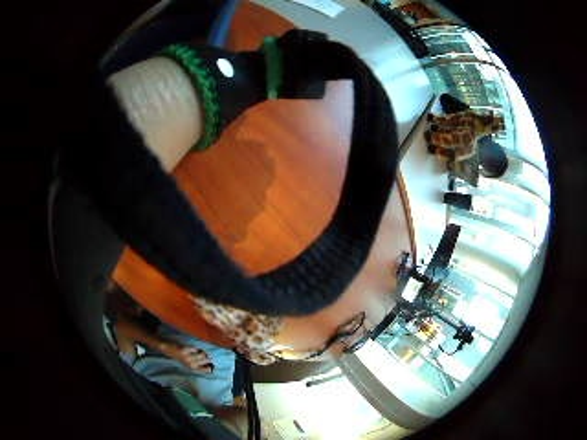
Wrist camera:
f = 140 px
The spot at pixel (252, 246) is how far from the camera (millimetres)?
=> 198
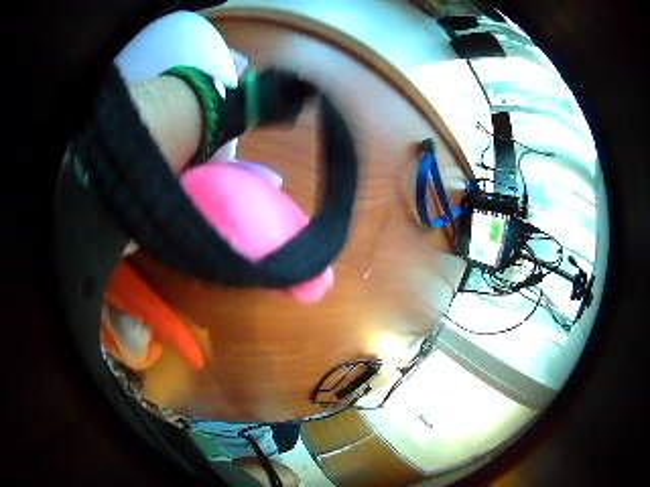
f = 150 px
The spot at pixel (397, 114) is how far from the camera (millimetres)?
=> 136
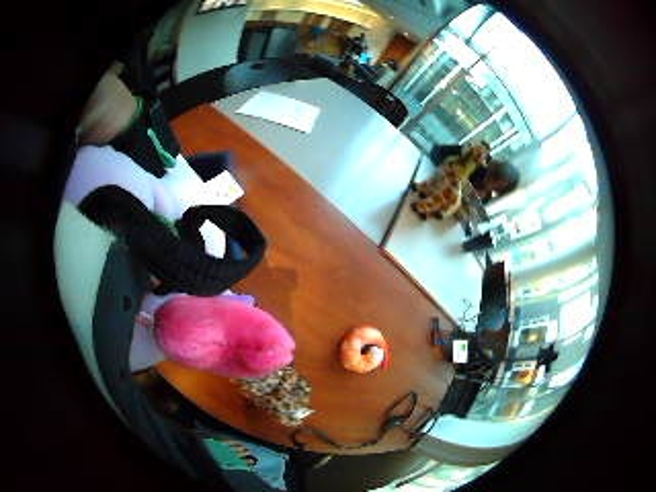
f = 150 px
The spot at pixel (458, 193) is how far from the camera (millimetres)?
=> 420
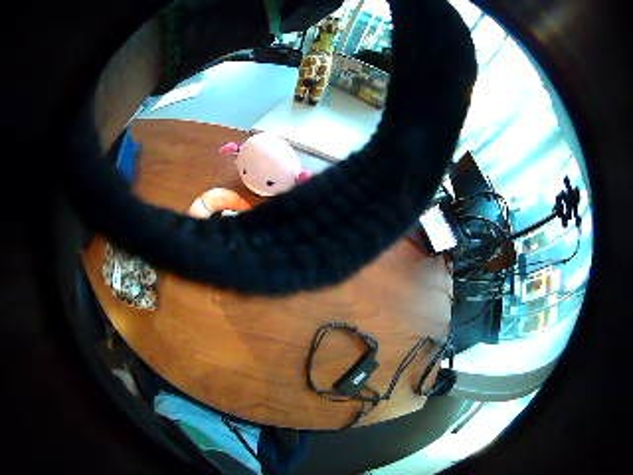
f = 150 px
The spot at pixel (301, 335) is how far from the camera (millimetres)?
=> 222
